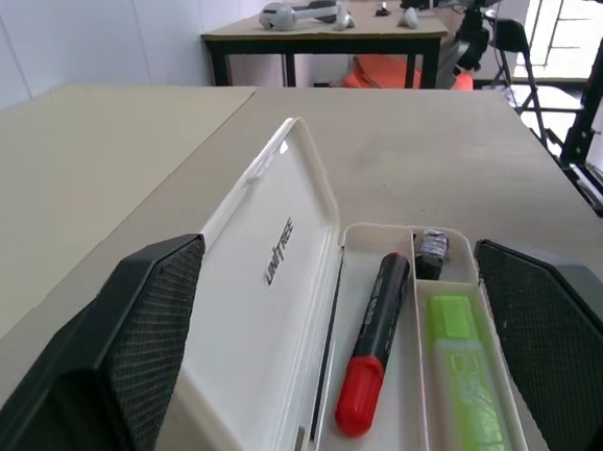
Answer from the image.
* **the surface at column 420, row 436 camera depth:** 6.9 in.
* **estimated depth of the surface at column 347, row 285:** 10.3 in.
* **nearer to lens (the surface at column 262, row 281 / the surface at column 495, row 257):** The surface at column 495, row 257.
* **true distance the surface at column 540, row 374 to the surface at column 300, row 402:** 5.1 in.
